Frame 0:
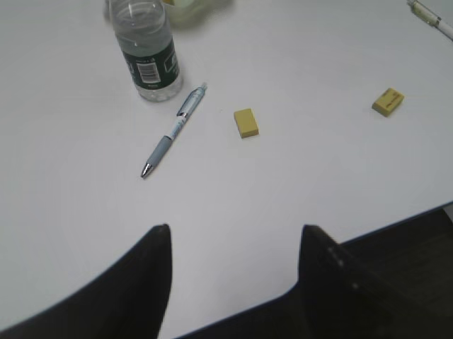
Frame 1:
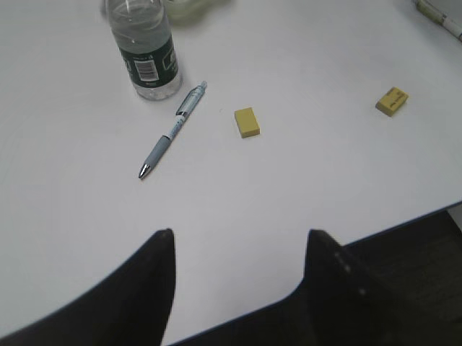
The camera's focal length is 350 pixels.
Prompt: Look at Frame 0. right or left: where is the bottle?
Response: Left.

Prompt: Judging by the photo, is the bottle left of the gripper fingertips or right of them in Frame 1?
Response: Left.

